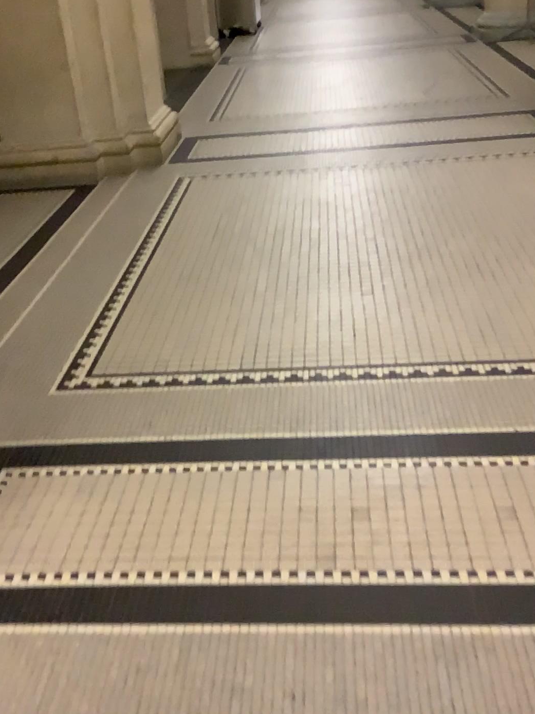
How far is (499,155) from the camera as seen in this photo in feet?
16.0

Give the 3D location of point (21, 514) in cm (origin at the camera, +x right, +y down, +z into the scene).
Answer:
(-66, 42, 217)

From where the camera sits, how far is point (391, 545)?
1959mm

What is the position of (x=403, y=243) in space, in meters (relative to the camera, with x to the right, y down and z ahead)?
(0.63, -0.52, 3.74)

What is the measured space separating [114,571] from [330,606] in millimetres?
521

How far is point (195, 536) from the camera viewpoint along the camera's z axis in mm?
2036

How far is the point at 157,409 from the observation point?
260 centimetres

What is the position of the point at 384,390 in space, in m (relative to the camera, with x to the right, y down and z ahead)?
(0.37, 0.11, 2.61)

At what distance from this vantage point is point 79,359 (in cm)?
295

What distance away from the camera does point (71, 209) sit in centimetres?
467

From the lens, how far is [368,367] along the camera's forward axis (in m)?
2.75

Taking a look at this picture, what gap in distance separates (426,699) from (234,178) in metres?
3.81

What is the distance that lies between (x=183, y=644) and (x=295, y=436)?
2.65ft

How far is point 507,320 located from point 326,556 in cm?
139

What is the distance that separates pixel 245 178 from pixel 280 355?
2323mm

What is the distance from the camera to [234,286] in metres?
3.45

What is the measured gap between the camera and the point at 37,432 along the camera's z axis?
252 centimetres

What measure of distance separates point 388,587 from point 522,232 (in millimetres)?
2373
